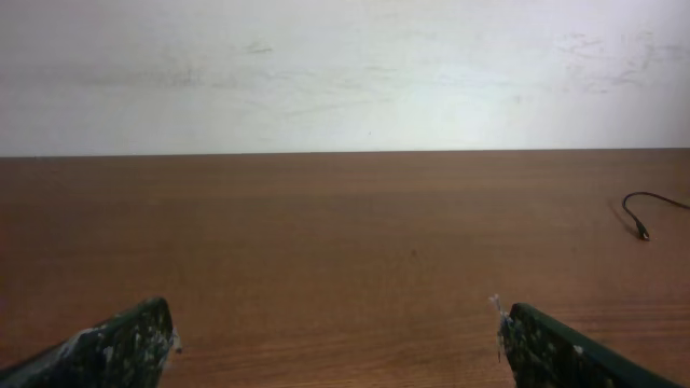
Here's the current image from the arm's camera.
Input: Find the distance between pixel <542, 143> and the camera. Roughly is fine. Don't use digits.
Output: sixty-eight centimetres
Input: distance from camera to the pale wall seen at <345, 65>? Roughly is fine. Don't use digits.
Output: fifty-six centimetres
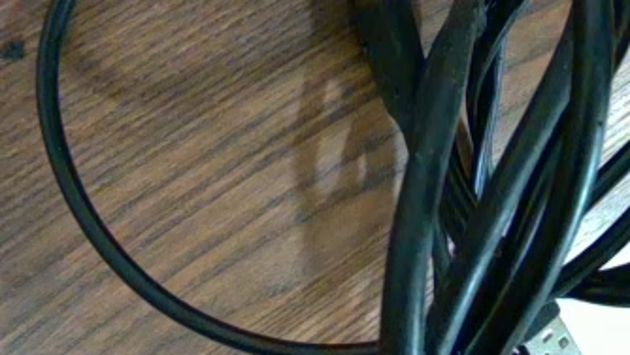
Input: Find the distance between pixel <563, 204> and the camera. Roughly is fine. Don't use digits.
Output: eight centimetres
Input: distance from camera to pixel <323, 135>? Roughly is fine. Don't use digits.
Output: fourteen centimetres
